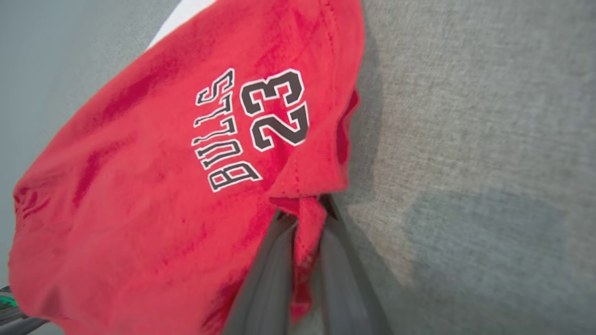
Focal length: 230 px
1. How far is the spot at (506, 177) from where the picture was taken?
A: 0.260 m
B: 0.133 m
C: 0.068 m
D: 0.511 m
C
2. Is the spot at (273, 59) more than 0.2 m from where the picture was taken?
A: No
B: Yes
A
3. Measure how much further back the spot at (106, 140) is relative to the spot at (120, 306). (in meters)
0.026 m.
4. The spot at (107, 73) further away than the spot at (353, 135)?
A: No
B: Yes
B
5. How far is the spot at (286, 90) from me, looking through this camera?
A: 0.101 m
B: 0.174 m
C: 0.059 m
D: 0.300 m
A
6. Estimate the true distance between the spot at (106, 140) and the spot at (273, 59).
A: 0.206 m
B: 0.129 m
B
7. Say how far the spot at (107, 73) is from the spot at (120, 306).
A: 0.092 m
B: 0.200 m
B
